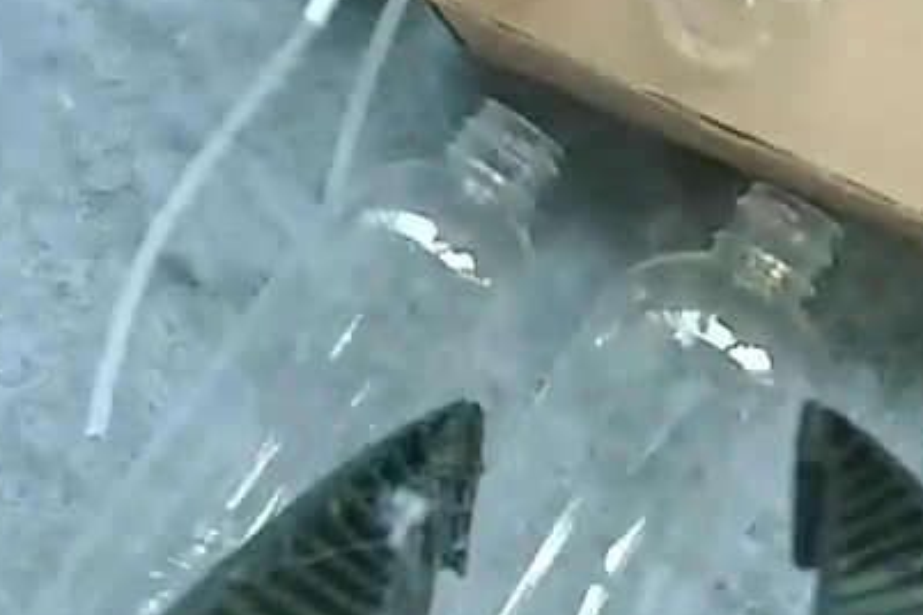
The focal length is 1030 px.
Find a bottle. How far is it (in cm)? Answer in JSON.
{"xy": [627, 480], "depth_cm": 19.2}
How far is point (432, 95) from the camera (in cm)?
20.8
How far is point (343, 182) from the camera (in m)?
0.209
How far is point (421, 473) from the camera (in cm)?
10.9
